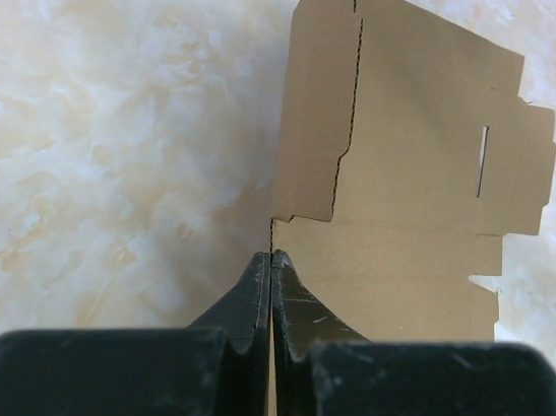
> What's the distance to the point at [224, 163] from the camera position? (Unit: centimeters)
Somewhere near 20.3 cm.
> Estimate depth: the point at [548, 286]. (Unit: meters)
It's about 0.266 m away.
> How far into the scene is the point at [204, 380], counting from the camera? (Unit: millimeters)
I'd say 33 mm.
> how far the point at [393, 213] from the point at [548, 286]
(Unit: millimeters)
Approximately 159 mm.
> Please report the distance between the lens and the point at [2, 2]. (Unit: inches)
7.2 in, roughly.
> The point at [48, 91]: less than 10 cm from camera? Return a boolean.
false
